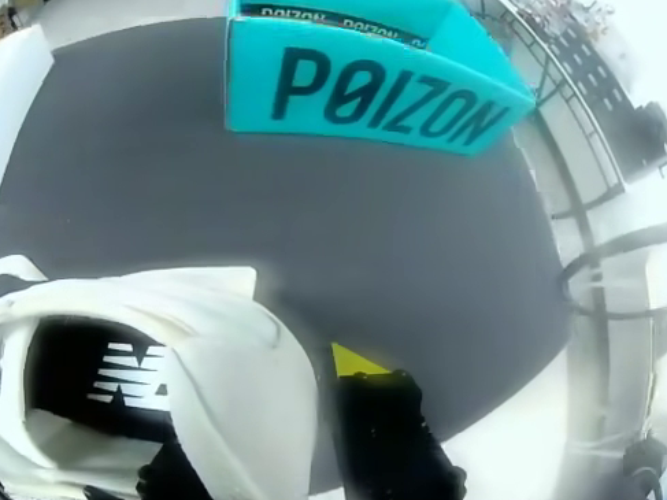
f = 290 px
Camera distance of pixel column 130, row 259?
234 mm.

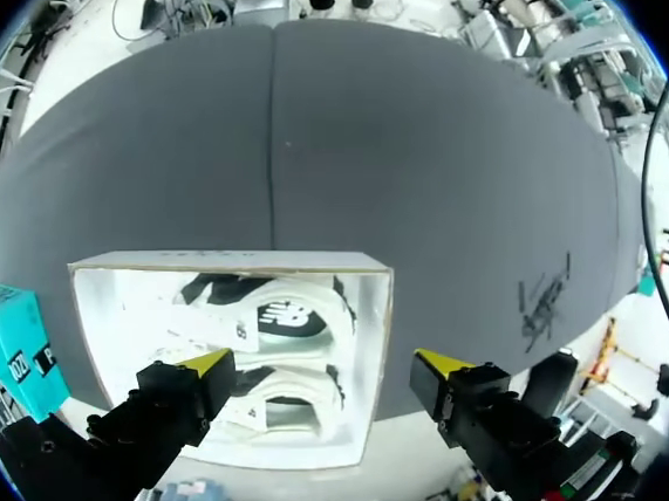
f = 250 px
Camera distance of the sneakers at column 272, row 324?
264 mm.

